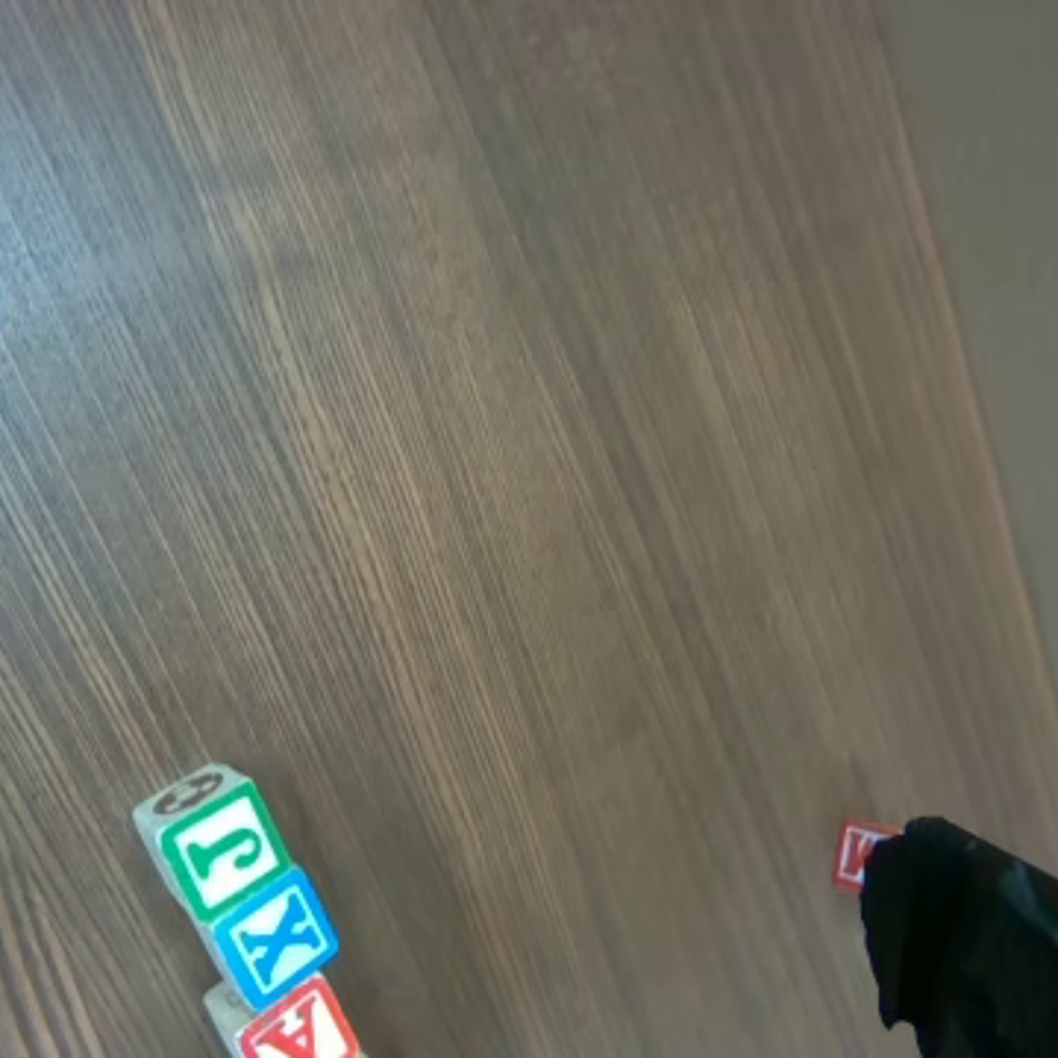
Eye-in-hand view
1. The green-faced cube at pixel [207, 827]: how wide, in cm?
3.2 centimetres
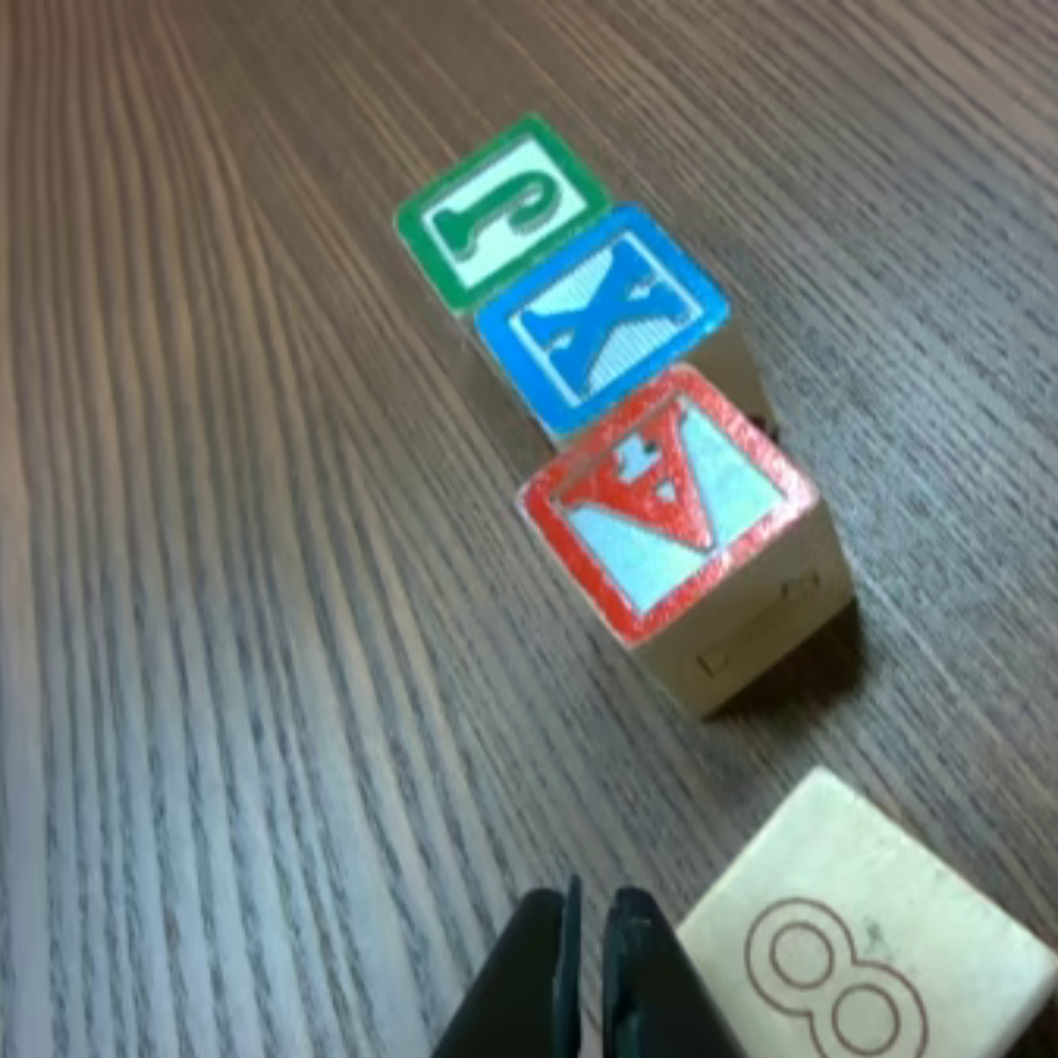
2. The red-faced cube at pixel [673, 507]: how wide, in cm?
2.9 centimetres
